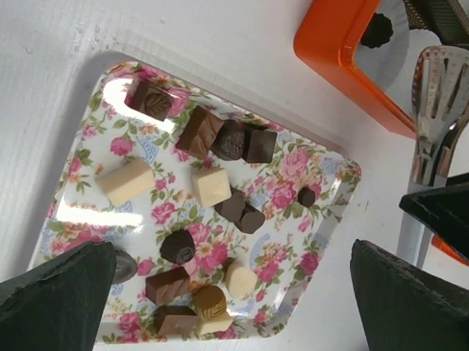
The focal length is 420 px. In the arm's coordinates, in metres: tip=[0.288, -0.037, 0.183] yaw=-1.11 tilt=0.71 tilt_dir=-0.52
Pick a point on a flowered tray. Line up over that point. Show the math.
Flowered tray: at (117, 138)
Going straight down, the gripper lands at: (84, 120)
Error right in the picture ≈ 0.020 m
Error up in the picture ≈ -0.016 m
Picture right, in the arm's axes = (cos(yaw), sin(yaw)) = (cos(-1.11), sin(-1.11)) = (0.445, -0.896)
Picture up, in the arm's axes = (-sin(yaw), cos(yaw)) = (0.896, 0.445)
Move = error right * picture right + error up * picture up = 0.020 * (0.445, -0.896) + (-0.016) * (0.896, 0.445) = (-0.005, -0.025) m
Goal = tip + move = (0.288, -0.037) + (-0.005, -0.025) = (0.283, -0.062) m
Distance to move = sqrt((-0.005)^2 + (-0.025)^2) = 0.025 m
Lined up already (within 0.02 m)? 0.025 >= 0.02, so no
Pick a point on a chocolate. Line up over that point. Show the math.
Chocolate: at (202, 128)
Going straight down, the gripper lands at: (84, 120)
Error right in the picture ≈ 0.078 m
Error up in the picture ≈ -0.018 m
Picture right, in the arm's axes = (cos(yaw), sin(yaw)) = (cos(-1.11), sin(-1.11)) = (0.445, -0.896)
Picture up, in the arm's axes = (-sin(yaw), cos(yaw)) = (0.896, 0.445)
Move = error right * picture right + error up * picture up = 0.078 * (0.445, -0.896) + (-0.018) * (0.896, 0.445) = (0.019, -0.078) m
Goal = tip + move = (0.288, -0.037) + (0.019, -0.078) = (0.307, -0.115) m
Distance to move = sqrt(0.019^2 + (-0.078)^2) = 0.080 m
Lined up already (within 0.02 m)? 0.080 >= 0.02, so no
